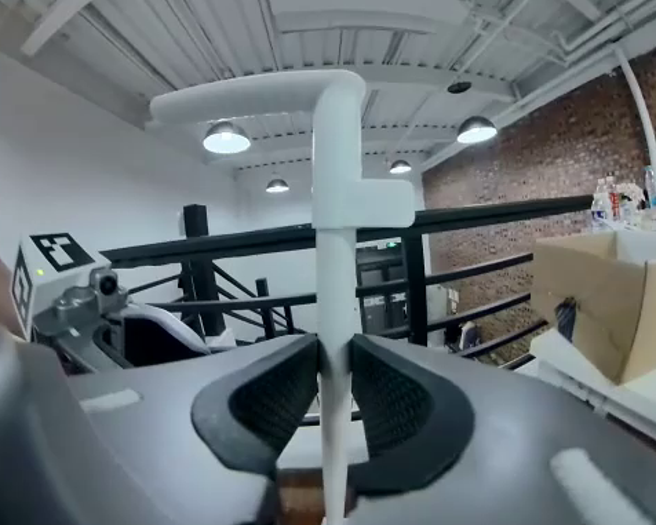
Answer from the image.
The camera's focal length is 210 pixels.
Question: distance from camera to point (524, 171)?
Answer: Maybe 2360 mm.

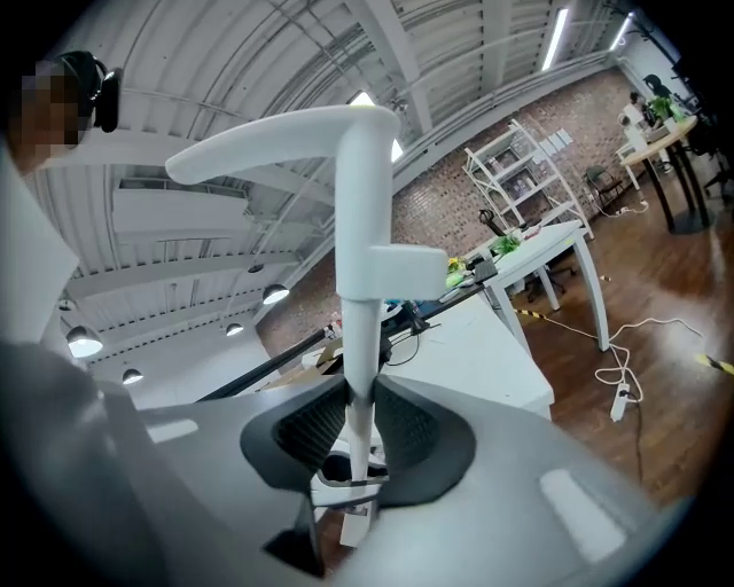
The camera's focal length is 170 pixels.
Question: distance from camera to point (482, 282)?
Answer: Maybe 774 mm.

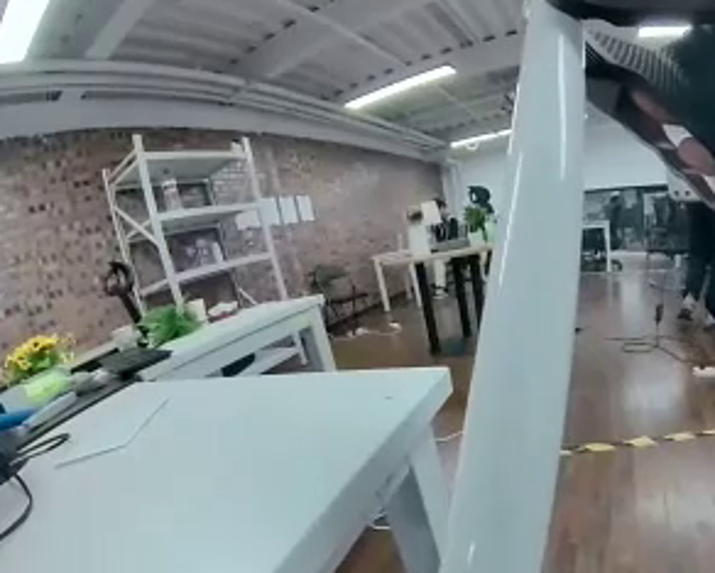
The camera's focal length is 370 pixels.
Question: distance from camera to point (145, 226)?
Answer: Maybe 2825 mm.

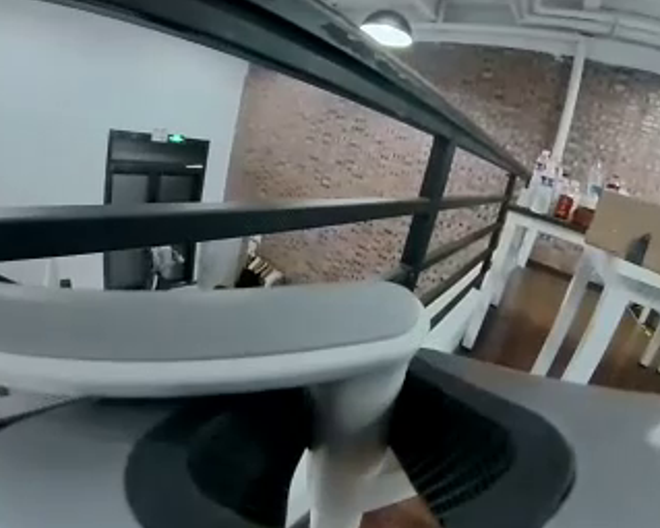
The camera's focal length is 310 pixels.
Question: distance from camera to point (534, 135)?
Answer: Maybe 2842 mm.

